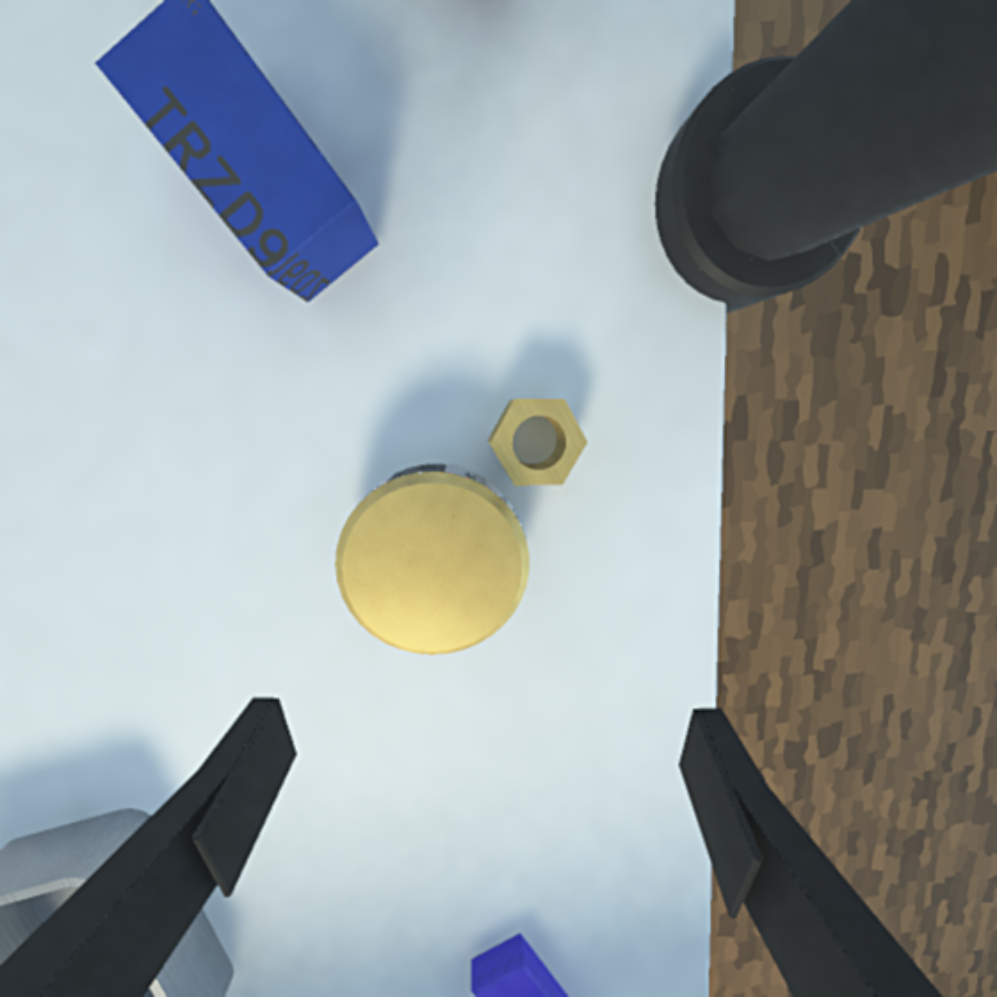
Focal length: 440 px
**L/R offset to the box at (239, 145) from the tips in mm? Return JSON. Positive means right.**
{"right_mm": -86}

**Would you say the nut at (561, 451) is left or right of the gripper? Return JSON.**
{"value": "right"}

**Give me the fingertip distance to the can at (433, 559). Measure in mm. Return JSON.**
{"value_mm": 87}

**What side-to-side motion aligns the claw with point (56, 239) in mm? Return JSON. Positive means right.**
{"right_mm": -186}

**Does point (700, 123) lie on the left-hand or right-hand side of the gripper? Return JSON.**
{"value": "right"}

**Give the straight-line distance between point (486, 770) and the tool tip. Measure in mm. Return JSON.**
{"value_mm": 171}

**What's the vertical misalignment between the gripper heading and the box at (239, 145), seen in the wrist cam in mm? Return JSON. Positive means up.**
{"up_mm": 145}

